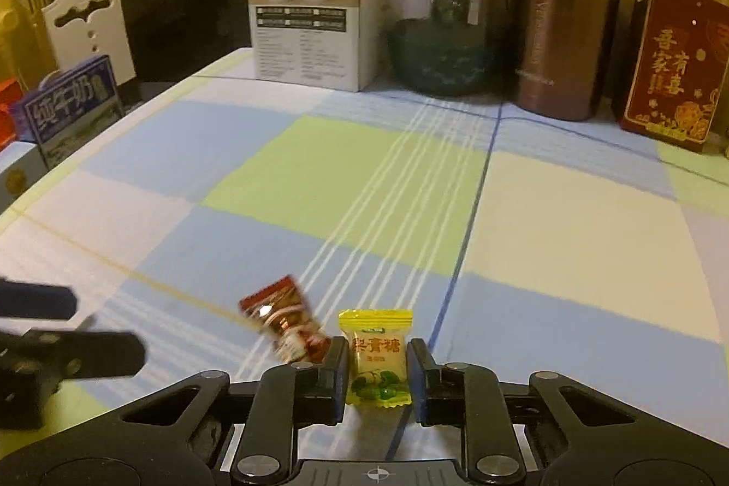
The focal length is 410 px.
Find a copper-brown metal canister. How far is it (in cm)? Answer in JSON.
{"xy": [564, 25], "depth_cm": 31.9}
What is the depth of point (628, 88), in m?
0.337
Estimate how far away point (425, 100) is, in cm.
39.7
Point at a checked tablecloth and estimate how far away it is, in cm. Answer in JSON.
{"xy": [570, 227], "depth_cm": 25.3}
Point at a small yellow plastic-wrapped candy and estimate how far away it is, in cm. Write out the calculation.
Position in the image: (377, 357)
Edges: (374, 405), (375, 309)
Size in the image = sqrt((375 - 374)^2 + (405 - 309)^2) = 96 px
Actual size ≈ 3.5 cm
Depth = focal length * actual size / size in the image = 410 * 3.5 / 96 = 14.9 cm
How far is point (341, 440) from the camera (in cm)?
15.4
